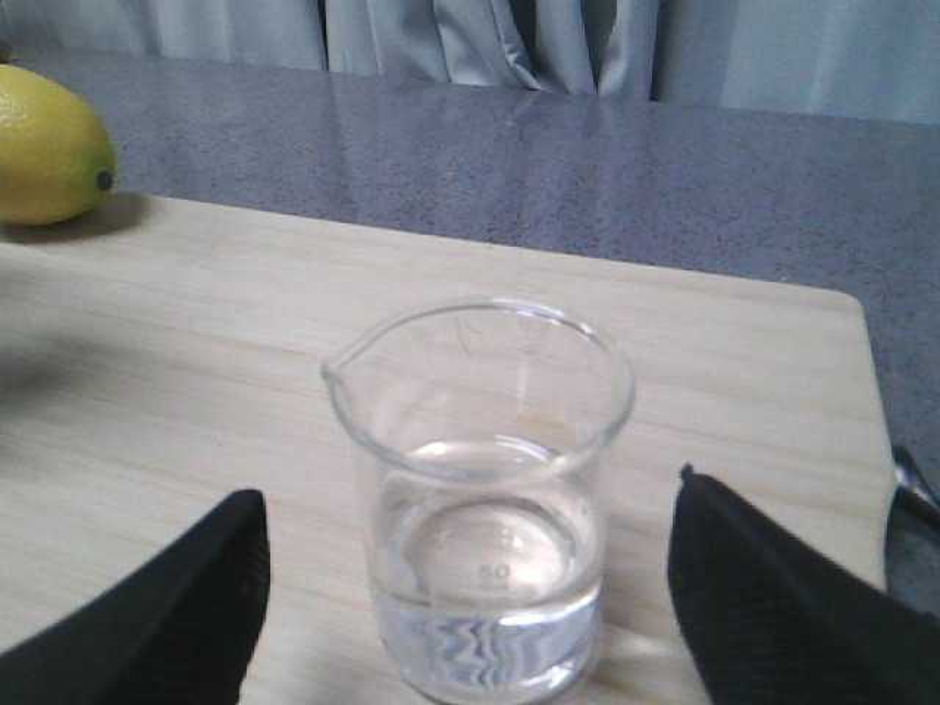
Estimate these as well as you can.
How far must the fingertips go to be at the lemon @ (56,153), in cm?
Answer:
26.0 cm
